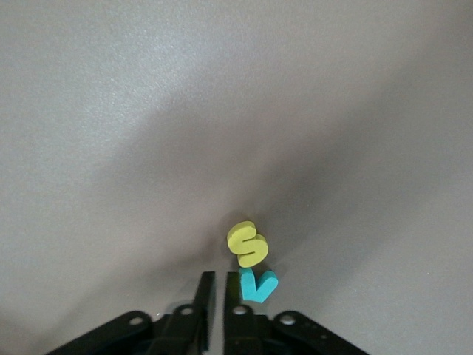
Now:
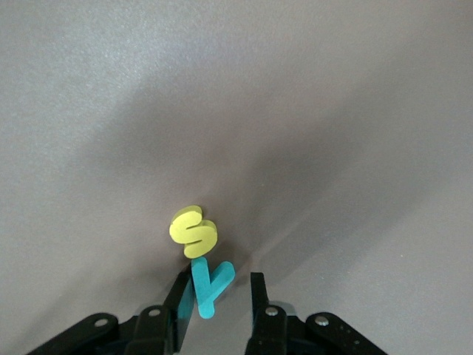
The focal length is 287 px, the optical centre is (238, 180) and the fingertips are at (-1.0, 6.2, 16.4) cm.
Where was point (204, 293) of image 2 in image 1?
[251, 299]
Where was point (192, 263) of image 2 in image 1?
[241, 272]
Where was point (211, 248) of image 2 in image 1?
[262, 259]
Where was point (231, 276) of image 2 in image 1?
[274, 285]
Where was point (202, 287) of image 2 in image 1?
[249, 293]
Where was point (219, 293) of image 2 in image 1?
[263, 299]
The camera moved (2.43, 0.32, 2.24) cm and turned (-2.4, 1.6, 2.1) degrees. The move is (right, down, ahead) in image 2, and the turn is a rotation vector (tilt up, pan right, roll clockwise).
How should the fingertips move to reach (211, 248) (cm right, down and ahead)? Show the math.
Same point in image 1: (262, 259)
Lens distortion: small
Corrected for the turn = (262, 259) rotated by (2.4, -1.6, -2.1) degrees = (256, 245)
Parallax in x = 256 − 211 = 45 px
Pixels from centre = 256 − 238 = 18 px
Depth = (focal length × move right − pixels from centre × move ahead) ÷ parallax = (287 × 2.43 − 18 × 2.24) ÷ 45 = (697.41 − 40.32) ÷ 45 = 657.09 ÷ 45 = 14.6 cm
Right of the camera = (x − centre x) × depth ÷ focal length = (211 − 238) × 14.6 ÷ 287 = -1.4 cm
Down from the camera = (y − centre y) × depth ÷ focal length = (248 − 180) × 14.6 ÷ 287 = 3.5 cm
Offset = (right, down, depth) − fingertips = (-1.4, 3.5, 14.6) − (-1.0, 6.2, 16.4) = (-0.4, -2.7, -1.8) cm
Between the fingers? no
